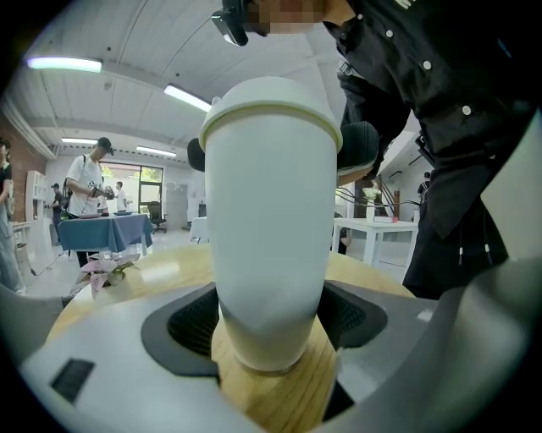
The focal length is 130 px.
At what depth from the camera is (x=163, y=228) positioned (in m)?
3.989

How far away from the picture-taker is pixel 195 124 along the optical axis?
2509 mm

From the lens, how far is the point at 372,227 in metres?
0.826

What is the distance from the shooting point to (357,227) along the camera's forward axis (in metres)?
1.013

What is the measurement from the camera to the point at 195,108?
6.437 feet

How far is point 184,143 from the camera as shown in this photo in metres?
3.232

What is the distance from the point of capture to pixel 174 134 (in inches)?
105.51

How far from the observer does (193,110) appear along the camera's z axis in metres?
2.001

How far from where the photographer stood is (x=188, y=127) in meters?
2.546
